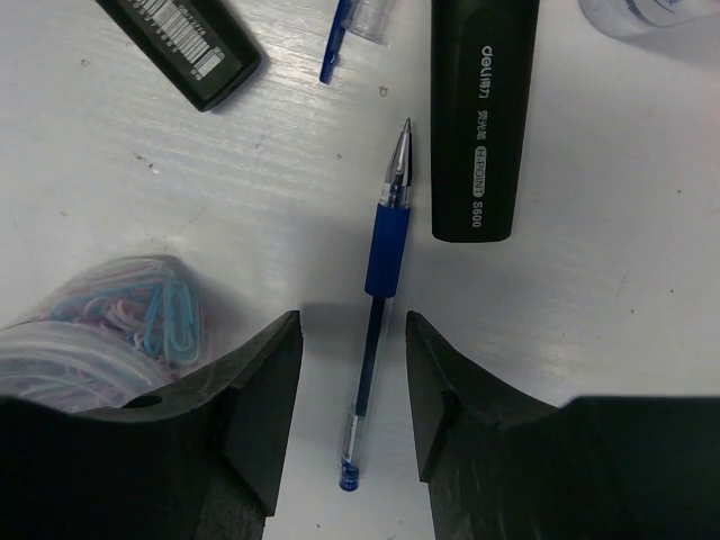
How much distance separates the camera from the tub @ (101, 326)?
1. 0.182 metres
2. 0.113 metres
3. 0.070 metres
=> 2. 0.113 metres
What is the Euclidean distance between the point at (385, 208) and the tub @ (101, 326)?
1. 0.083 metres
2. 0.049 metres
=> 1. 0.083 metres
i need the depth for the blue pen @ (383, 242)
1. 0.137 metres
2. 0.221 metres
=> 1. 0.137 metres
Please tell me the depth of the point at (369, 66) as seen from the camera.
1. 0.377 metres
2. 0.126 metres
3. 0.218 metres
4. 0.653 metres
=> 2. 0.126 metres
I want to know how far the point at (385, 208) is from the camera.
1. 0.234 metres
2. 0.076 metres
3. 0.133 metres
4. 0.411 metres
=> 3. 0.133 metres
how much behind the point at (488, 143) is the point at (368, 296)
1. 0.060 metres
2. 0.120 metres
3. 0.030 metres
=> 3. 0.030 metres
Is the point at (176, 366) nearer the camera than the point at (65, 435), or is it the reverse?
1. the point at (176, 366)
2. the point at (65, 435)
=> 2. the point at (65, 435)
